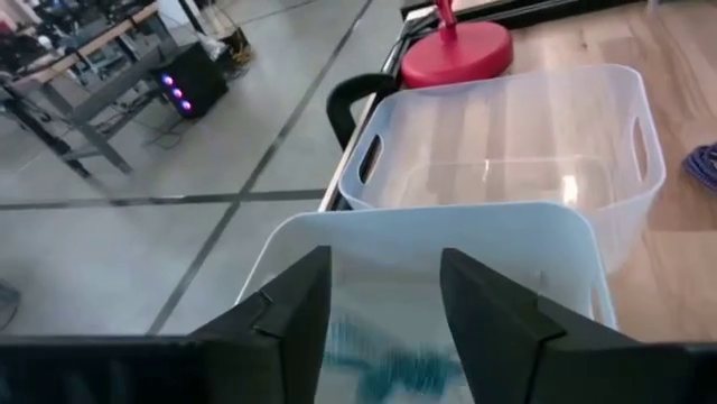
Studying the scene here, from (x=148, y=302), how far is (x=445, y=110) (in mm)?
1812

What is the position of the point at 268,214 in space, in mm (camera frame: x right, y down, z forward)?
(-495, 48, 1933)

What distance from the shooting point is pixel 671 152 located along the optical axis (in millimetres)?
290

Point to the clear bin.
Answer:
(505, 146)

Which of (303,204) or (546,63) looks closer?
(546,63)

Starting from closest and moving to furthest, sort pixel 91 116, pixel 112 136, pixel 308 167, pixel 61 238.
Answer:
pixel 308 167 < pixel 61 238 < pixel 91 116 < pixel 112 136

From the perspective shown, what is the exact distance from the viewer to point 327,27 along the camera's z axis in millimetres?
3913

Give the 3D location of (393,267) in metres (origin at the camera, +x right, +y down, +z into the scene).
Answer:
(0.024, 0.045, 0.268)

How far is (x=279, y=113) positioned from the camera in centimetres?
282.1

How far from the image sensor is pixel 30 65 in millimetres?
2696

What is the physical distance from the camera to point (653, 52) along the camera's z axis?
1.272 ft

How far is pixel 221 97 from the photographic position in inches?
140.91

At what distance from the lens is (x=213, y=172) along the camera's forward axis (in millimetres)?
2500

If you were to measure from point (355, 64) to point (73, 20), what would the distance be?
2.32 metres

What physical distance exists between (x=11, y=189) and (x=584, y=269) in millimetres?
4855

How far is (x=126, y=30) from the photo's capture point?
10.107 ft

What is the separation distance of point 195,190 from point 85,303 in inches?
34.63

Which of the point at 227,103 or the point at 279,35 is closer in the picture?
the point at 227,103
